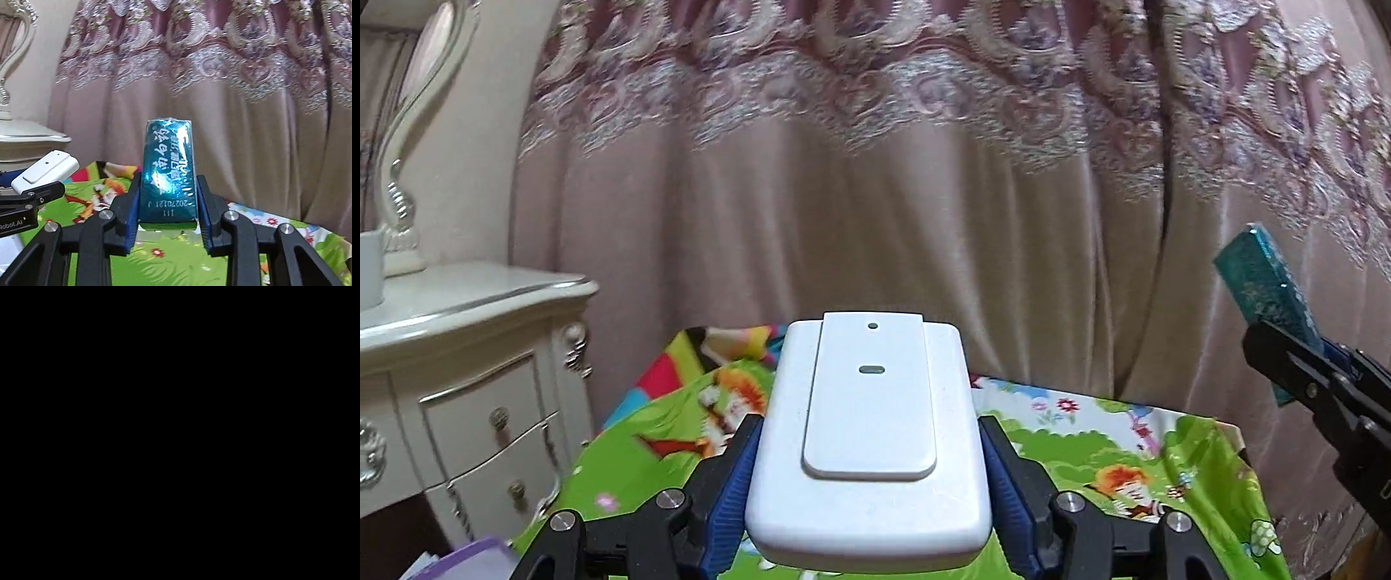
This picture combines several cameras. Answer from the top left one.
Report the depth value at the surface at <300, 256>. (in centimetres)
Around 5.4 centimetres.
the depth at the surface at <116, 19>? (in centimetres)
Depth: 80.4 centimetres.
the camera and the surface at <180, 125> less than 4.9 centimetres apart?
No.
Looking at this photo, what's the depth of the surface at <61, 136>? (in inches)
Around 25.3 inches.
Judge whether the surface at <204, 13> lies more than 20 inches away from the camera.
Yes.
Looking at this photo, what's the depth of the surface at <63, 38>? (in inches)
35.5 inches, roughly.
